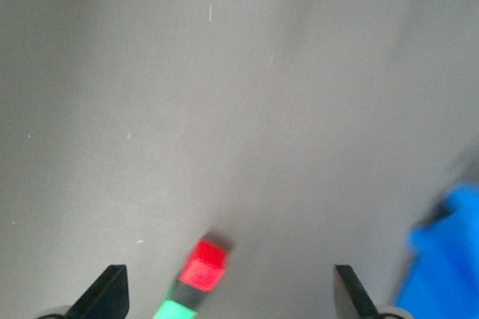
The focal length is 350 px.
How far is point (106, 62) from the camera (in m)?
0.34
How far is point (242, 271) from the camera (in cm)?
41.6
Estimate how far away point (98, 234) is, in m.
0.40
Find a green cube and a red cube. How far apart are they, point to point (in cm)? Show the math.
Green cube: pixel (174, 315), depth ~ 41.3 cm
Red cube: pixel (204, 267), depth ~ 37.8 cm
Gap in the image plane ~ 8.0 cm
Depth gap = 41.3 - 37.8 = 3.5 cm
Distance = sqrt(gap in the image plane**2 + depth gap**2) = sqrt(8.0**2 + 3.5**2) = 8.7 cm
